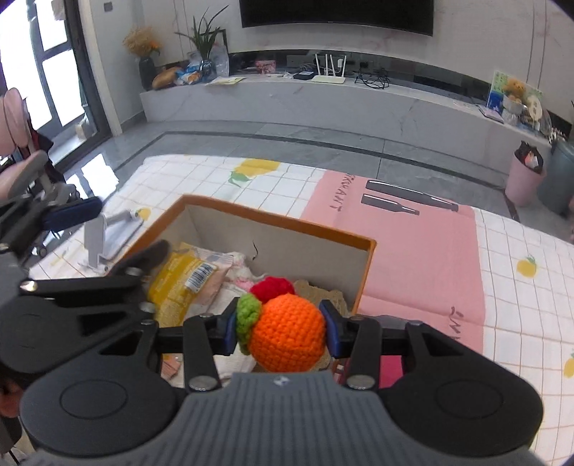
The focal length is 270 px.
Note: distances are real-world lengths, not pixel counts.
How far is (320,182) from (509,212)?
3.793 feet

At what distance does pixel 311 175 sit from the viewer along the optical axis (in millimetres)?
477

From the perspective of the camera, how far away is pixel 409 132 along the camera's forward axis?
4.382 feet

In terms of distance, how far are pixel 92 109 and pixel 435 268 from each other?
2.67m

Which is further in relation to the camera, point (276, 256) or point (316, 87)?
point (316, 87)

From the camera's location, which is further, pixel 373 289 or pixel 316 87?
pixel 316 87

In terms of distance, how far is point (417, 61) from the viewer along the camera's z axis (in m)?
1.21

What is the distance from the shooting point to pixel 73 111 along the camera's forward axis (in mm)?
2230

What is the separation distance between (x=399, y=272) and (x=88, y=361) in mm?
339

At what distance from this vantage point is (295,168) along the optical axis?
498 mm

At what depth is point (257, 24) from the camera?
1309 mm

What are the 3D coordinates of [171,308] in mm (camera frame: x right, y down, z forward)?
(-103, 61, 226)

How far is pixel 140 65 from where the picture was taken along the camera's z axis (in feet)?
5.54

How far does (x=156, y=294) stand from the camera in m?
0.23

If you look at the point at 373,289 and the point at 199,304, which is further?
the point at 373,289

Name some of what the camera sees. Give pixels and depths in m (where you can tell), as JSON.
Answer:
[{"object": "yellow packet", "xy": [183, 283], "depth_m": 0.239}, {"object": "crocheted orange ball", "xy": [289, 332], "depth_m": 0.103}, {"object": "open orange-rimmed box", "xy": [366, 245], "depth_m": 0.221}, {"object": "checked tablecloth", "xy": [520, 250]}, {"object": "pink panel", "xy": [423, 243], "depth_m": 0.354}]

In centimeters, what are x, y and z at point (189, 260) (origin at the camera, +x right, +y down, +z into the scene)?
(-9.4, 1.9, 25.8)

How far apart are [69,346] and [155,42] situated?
2508mm
